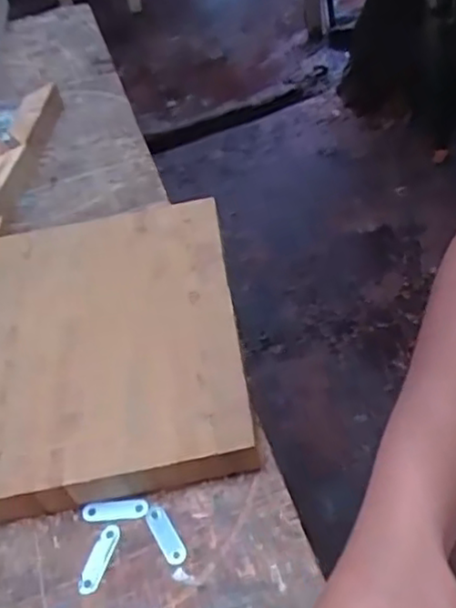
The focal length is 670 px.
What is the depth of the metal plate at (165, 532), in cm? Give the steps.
Endpoints: (150, 507), (182, 564)
Actual span ≈ 5.4 cm
Apparent span = √((182 - 150)² + (564 - 507)²) = 65 px
Distance = focal length × actual span / apparent span = 670 × 5.4 / 65 = 55.7 cm
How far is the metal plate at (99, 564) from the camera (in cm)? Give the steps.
Endpoints: (115, 524), (82, 595)
Actual span ≈ 6.4 cm
Apparent span = √((115 - 82)² + (595 - 524)²) = 78 px
Distance = focal length × actual span / apparent span = 670 × 6.4 / 78 = 55.0 cm
